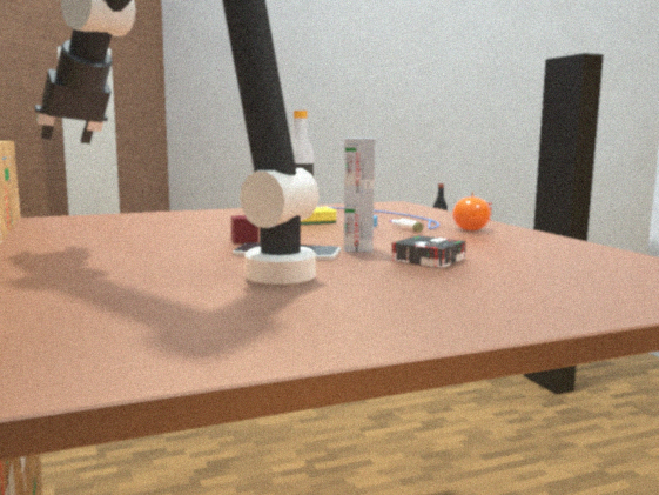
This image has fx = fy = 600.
Could you estimate how far the block at (x=243, y=229) is from the camera?

Approx. 39.1 inches.

What is the distance between the camera and the box at (x=358, y=194)?

Approx. 36.1 inches.

Which is closest to the camera between the point at (x=439, y=406) and the point at (x=287, y=267)?

The point at (x=287, y=267).

